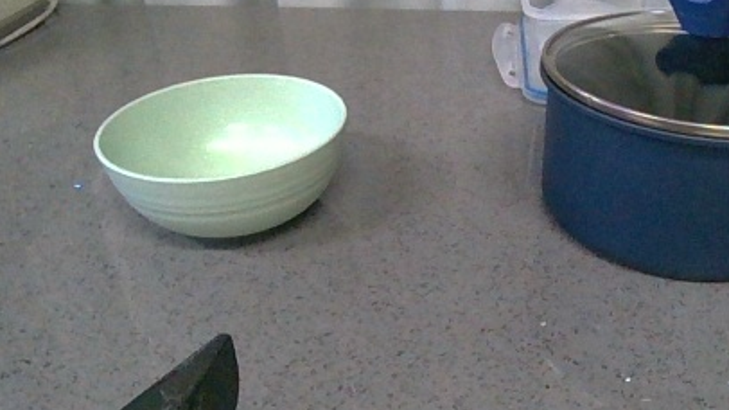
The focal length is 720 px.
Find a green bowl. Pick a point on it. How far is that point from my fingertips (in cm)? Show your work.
Where the fingertips would meet: pixel (514, 354), depth ≈ 10.0 cm
Green bowl: pixel (212, 157), depth ≈ 44.6 cm
Forward = object depth − fingertip depth = 44.6 − 10.0 = 34.6 cm
Right of the fingertips ≈ -16.2 cm
Down from the fingertips ≈ -4.5 cm
Straight-line distance = √(forward² + right² + down²) = √(34.6² + (-16.2)² + (-4.5)²) = 38.5 cm
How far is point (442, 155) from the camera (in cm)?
48.3
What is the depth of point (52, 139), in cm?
50.7
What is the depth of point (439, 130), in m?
0.516
